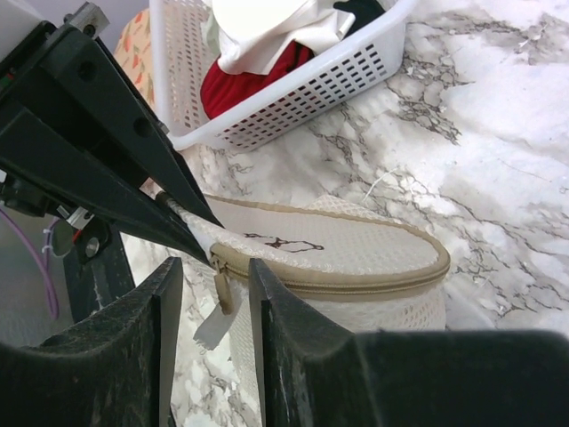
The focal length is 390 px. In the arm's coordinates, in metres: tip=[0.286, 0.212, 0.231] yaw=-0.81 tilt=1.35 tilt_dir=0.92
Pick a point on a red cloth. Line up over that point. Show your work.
Red cloth: at (227, 89)
Where the gripper would land: (375, 326)
Gap right in the image: about -0.100 m
Gap up in the image: about 0.253 m
Image right, in the arm's axes = (cos(yaw), sin(yaw)) = (cos(-0.81), sin(-0.81)) = (0.689, -0.724)
Image up, in the arm's axes = (-sin(yaw), cos(yaw)) = (0.724, 0.689)
Move = gap right * image right + gap up * image up = -0.100 * (0.689, -0.724) + 0.253 * (0.724, 0.689) = (0.114, 0.247) m
Goal = tip + move = (0.286, 0.212) + (0.114, 0.247) = (0.400, 0.459) m
Length of the move = sqrt(0.114^2 + 0.247^2) = 0.272 m
Already lined up (within 0.02 m)? 0.272 >= 0.02, so no
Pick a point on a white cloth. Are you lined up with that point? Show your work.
White cloth: at (260, 24)
Where the gripper would land: (375, 326)
Gap right in the image: about -0.036 m
Gap up in the image: about 0.276 m
Image right, in the arm's axes = (cos(yaw), sin(yaw)) = (cos(-0.81), sin(-0.81)) = (0.689, -0.724)
Image up, in the arm's axes = (-sin(yaw), cos(yaw)) = (0.724, 0.689)
Move = gap right * image right + gap up * image up = -0.036 * (0.689, -0.724) + 0.276 * (0.724, 0.689) = (0.175, 0.216) m
Goal = tip + move = (0.286, 0.212) + (0.175, 0.216) = (0.461, 0.428) m
Length of the move = sqrt(0.175^2 + 0.216^2) = 0.278 m
Lined up (within 0.02 m)? 0.278 >= 0.02, so no
